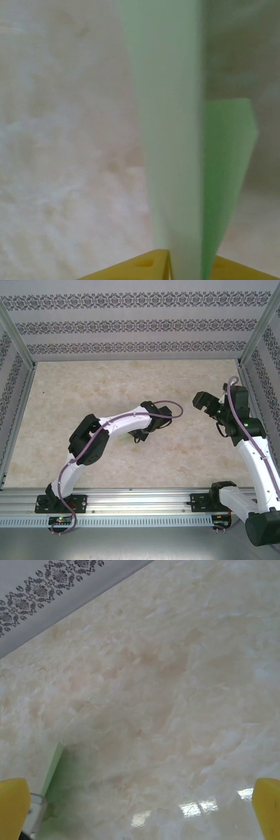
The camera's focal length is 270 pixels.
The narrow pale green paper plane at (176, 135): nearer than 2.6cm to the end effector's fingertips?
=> No
